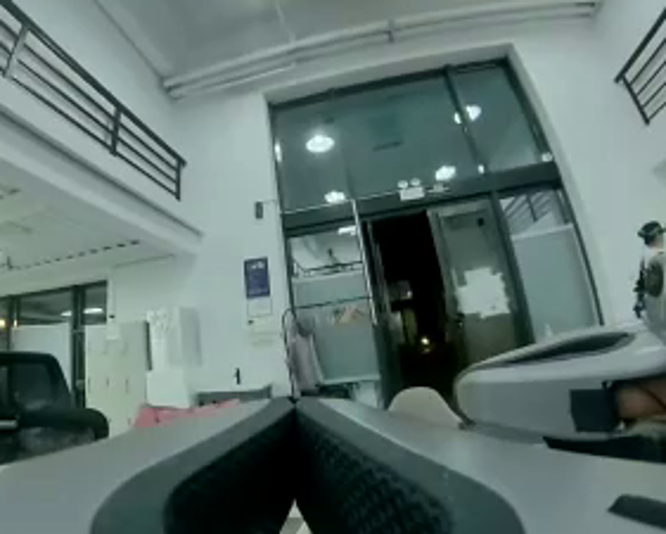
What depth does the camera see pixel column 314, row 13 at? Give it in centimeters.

That's 490.0 cm.

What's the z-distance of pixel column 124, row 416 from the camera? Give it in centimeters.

Pixel column 124, row 416 sits about 379.0 cm away.

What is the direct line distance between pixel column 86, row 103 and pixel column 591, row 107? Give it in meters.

That's roughly 6.390 m.

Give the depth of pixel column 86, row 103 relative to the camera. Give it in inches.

Its depth is about 114.2 in.

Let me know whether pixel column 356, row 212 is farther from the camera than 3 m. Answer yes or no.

yes

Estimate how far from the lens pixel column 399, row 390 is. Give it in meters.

Around 4.227 m.

